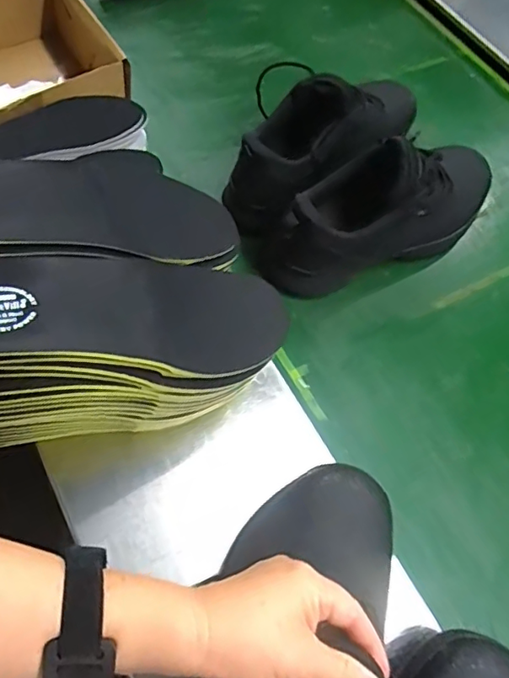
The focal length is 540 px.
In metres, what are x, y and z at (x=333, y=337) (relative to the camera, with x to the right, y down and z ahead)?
(0.081, -0.005, 0.600)

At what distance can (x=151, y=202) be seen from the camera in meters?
0.460

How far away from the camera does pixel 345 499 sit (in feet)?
1.461

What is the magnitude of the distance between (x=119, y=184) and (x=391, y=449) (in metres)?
0.359

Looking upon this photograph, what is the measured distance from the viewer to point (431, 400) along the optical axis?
0.582 metres

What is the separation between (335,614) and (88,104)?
0.515m

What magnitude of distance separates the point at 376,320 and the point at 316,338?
0.074 meters

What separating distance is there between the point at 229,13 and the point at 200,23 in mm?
46

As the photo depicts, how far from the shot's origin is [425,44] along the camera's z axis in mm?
816

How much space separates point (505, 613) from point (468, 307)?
0.980ft

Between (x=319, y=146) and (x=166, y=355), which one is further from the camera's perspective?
(x=319, y=146)

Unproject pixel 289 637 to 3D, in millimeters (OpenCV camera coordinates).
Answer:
(16, 155, 303)

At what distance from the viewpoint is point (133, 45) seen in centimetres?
74.9

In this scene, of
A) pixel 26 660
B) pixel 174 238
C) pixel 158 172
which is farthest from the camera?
pixel 158 172

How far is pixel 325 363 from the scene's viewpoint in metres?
0.587

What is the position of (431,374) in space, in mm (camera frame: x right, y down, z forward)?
(179, 33, 597)

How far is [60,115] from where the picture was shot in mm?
539

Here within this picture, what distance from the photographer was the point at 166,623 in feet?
0.946

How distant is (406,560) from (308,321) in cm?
24.1

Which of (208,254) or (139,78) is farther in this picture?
(139,78)

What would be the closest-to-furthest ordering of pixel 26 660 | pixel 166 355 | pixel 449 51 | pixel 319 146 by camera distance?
pixel 26 660 < pixel 166 355 < pixel 319 146 < pixel 449 51

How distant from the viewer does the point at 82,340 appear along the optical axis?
0.335 metres
